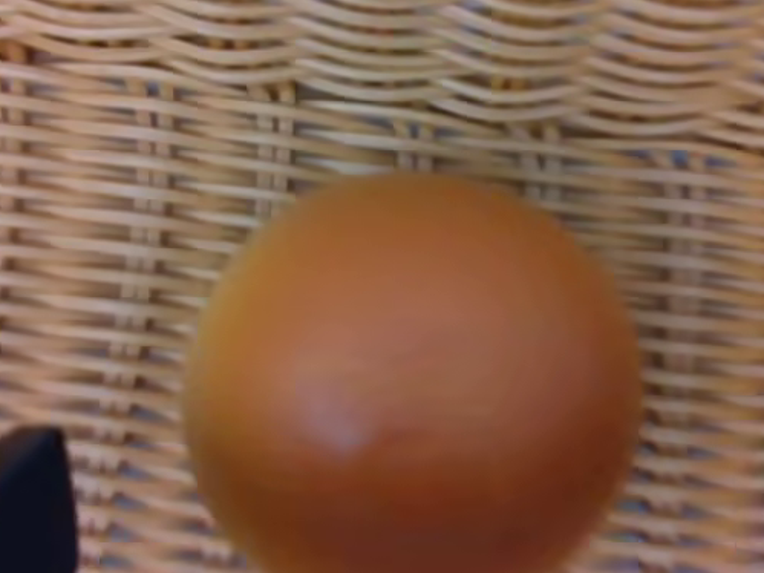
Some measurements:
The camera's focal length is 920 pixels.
- Quick one: fingertip distance to the tan basket near [156, 46] (centimetres)? Number only.
= 9.3
